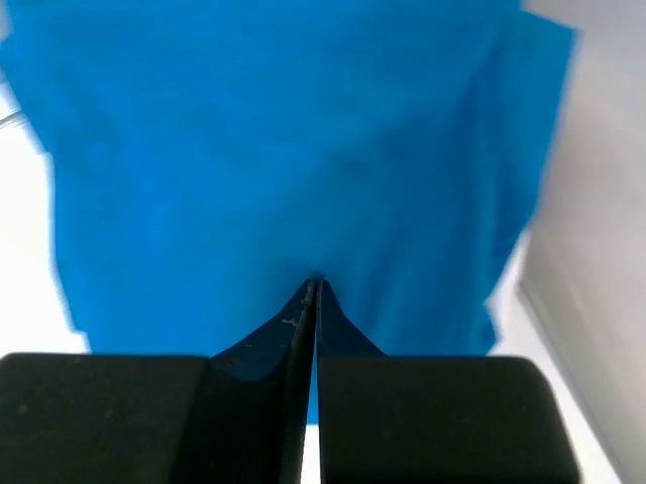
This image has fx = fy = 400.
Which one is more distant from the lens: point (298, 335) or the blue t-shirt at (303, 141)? the blue t-shirt at (303, 141)
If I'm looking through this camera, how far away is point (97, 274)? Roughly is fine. 17cm
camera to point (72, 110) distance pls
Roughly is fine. 15cm
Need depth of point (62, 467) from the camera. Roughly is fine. 3cm
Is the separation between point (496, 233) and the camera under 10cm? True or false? false
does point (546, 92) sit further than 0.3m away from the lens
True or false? false
